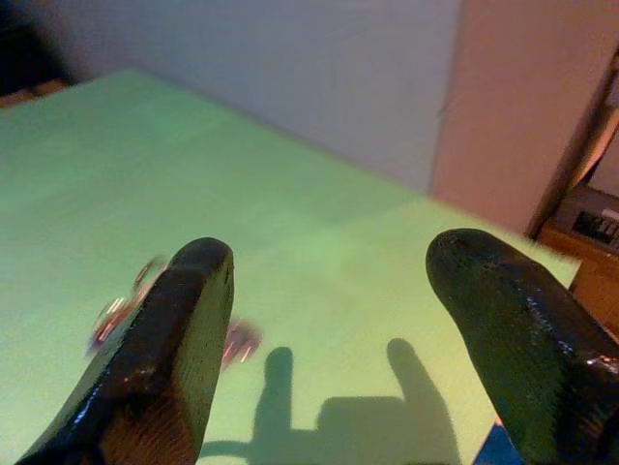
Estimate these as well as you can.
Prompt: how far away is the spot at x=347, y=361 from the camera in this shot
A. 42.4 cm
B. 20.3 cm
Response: B

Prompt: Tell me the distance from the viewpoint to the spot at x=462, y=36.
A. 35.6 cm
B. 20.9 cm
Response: B

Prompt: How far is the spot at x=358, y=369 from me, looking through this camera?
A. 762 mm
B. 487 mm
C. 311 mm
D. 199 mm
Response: D

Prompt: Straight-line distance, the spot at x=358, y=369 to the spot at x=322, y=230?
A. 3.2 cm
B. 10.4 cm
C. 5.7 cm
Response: B

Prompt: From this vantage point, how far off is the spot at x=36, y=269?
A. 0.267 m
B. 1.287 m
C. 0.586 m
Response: A

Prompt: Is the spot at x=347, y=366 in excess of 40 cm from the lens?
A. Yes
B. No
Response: B

